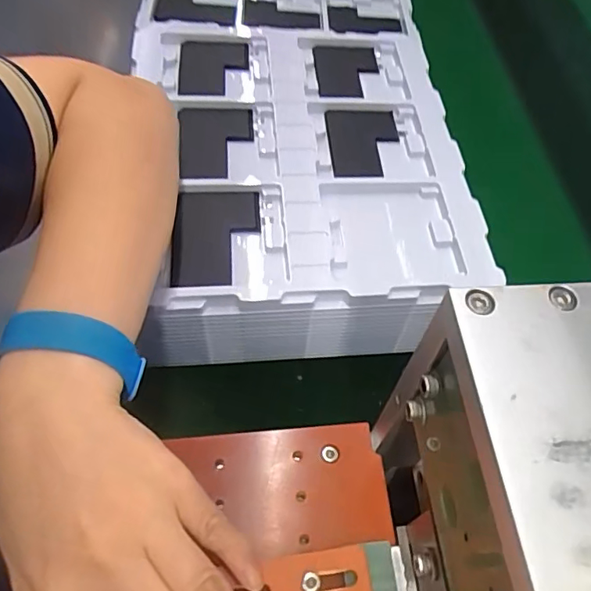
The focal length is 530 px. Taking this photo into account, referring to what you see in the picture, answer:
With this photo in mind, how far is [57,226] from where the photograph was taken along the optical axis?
0.32 meters

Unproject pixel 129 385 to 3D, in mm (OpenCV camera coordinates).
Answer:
(-83, 45, 271)

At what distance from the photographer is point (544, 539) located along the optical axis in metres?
0.13

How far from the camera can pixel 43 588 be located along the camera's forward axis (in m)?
0.20

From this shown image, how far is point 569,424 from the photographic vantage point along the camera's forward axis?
0.15 m

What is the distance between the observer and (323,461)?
0.27 meters

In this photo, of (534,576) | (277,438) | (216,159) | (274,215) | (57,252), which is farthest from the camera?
(216,159)

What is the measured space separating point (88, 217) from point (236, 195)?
126 millimetres

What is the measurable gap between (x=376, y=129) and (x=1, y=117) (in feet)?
1.02

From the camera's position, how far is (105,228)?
331 mm

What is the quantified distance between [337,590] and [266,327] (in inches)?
7.51

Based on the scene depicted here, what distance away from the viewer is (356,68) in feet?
1.69

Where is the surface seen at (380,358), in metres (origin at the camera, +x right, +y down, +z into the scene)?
(0.071, 0.052, 0.432)

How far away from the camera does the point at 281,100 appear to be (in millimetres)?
480

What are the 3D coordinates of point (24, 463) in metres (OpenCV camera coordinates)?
(-0.110, 0.068, 0.223)

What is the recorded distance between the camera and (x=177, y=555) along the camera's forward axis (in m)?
0.21

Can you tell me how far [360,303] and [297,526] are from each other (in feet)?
0.52

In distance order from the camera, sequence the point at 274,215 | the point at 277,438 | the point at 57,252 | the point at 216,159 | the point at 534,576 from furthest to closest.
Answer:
the point at 216,159
the point at 274,215
the point at 57,252
the point at 277,438
the point at 534,576

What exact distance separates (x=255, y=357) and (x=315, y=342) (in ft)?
0.17

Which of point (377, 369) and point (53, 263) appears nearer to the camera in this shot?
point (53, 263)

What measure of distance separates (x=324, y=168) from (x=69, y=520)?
0.31 m

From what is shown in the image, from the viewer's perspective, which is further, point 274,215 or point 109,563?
point 274,215

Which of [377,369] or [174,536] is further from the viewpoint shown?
[377,369]
